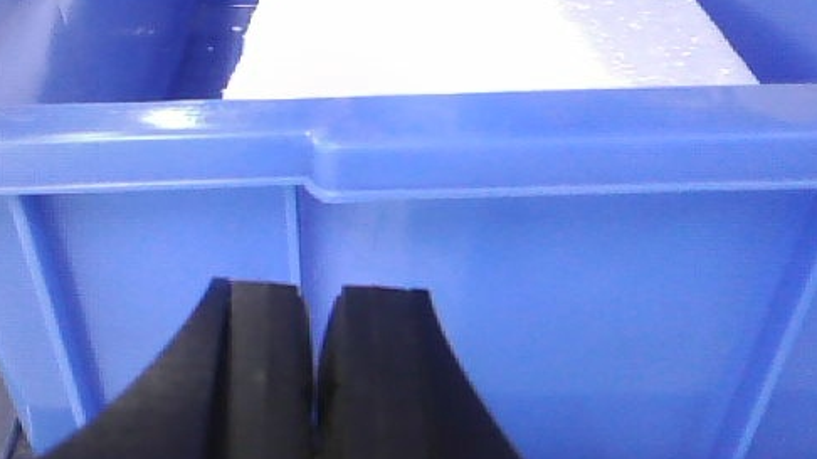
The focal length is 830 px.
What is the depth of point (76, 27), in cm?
33.2
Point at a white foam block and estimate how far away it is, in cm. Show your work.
Position in the image: (483, 29)
Edge pixels: (246, 33), (709, 19)
Apparent size = √((709 − 246)² + (33 − 19)²) = 463 px
Actual size ≈ 24.1 cm
Distance = focal length × actual size ÷ apparent size = 830 × 24.1 ÷ 463 = 43.2 cm
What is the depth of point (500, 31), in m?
0.428
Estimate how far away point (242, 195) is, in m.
0.201
